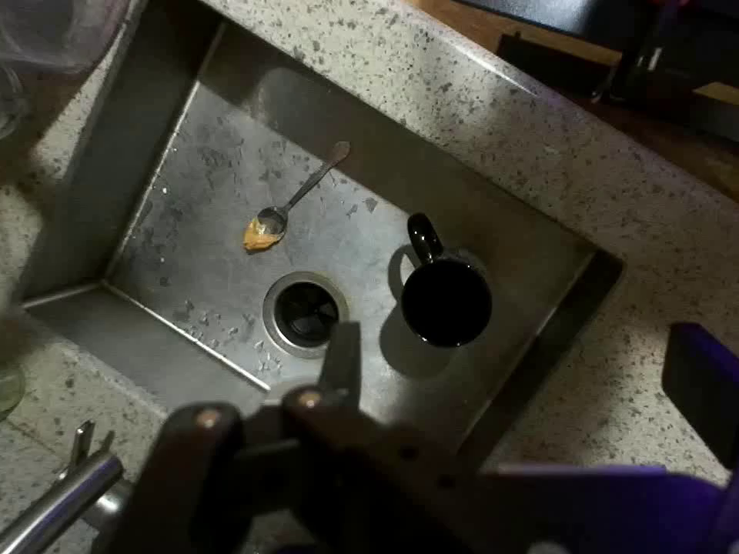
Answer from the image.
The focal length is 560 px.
Prompt: How far do you reckon point (262, 330) is from the steel sink at (215, 185)? Measure in inches. Roughly is fine. Answer in JSON.
Response: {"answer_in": 8}

Prompt: Less than 10 inches between the lens and the spoon at (292, 201)? Answer in JSON.
Response: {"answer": false}

Prompt: Give me the direct distance from the black mug at (447, 301) to the spoon at (292, 201). Measure in inches. Roughly is fine. Answer in JSON.
Response: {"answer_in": 11}

Prompt: Depth to the black mug at (447, 301), please. Measure in inches. Roughly is fine. Answer in JSON.
Response: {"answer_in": 21}

Prompt: For point (580, 165) and point (372, 287), which is farther from the camera? Answer in JSON.
Response: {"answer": "point (372, 287)"}

Prompt: Work out how far the steel sink at (215, 185) is from the camera's viewpoint. Measure in inches. Roughly is fine. Answer in JSON.
Response: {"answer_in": 29}

Prompt: Tell me the distance from the camera to point (717, 512). Measure in inches. Roughly is fine. Answer in JSON.
Response: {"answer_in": 3}

